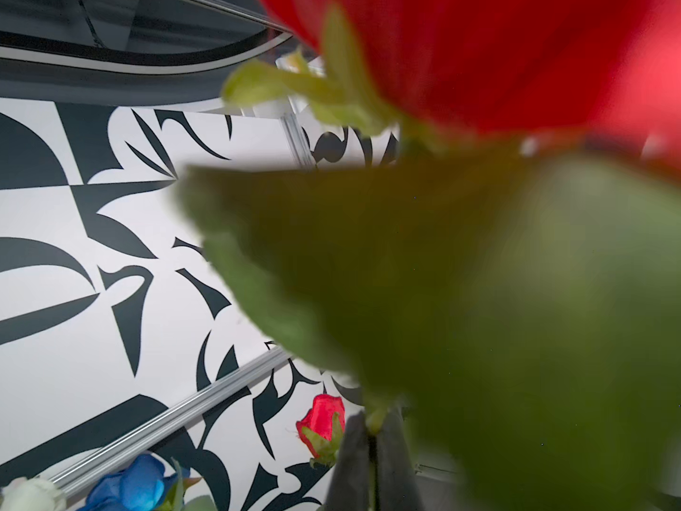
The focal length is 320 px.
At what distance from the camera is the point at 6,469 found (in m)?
0.455

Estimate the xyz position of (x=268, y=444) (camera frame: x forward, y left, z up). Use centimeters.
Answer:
(67.1, 14.3, -36.2)

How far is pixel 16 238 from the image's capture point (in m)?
0.507

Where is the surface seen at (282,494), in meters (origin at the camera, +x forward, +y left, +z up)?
(0.662, 0.114, -0.454)

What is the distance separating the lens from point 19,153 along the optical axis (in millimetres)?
533

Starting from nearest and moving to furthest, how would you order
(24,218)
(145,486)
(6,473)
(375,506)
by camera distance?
(375,506) → (145,486) → (6,473) → (24,218)

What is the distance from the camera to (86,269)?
0.550 m

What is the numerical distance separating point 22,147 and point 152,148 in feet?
0.582

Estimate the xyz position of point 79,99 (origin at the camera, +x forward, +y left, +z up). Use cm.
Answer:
(60.1, 45.2, 25.6)

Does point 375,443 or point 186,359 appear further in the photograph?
point 186,359

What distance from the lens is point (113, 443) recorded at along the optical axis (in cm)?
51.7

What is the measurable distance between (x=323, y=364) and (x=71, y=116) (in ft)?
2.320

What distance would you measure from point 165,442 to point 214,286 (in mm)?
262

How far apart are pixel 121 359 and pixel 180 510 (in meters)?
0.391

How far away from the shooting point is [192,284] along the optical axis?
0.647 metres

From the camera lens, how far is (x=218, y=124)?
30.28 inches

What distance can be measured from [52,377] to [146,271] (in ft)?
0.609

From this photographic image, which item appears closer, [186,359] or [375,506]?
[375,506]

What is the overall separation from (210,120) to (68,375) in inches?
20.84

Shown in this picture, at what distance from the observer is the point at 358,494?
64 millimetres

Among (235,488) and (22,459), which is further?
(235,488)

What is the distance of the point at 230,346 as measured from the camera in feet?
2.181

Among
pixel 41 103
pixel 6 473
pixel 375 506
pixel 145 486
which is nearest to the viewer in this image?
pixel 375 506
